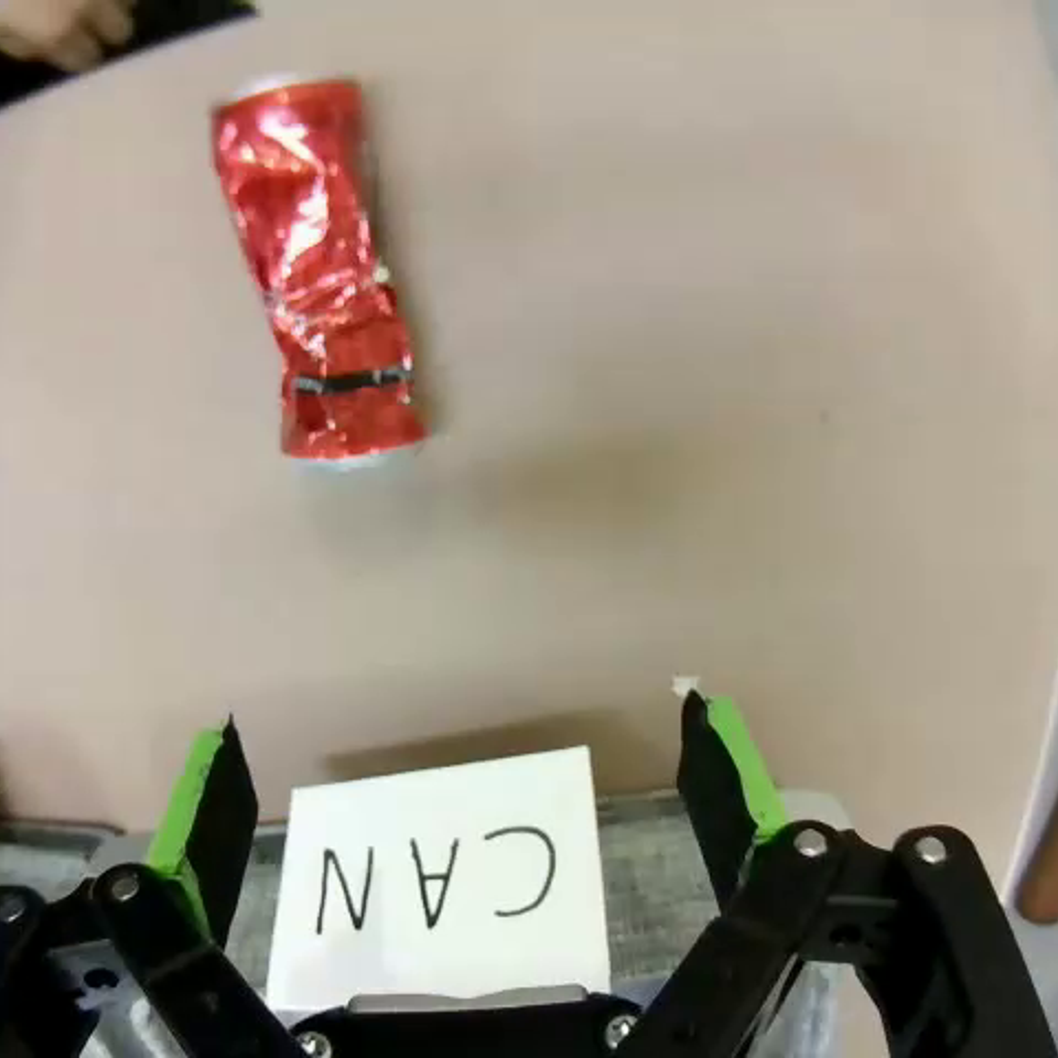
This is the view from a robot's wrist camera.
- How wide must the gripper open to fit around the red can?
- 39 mm
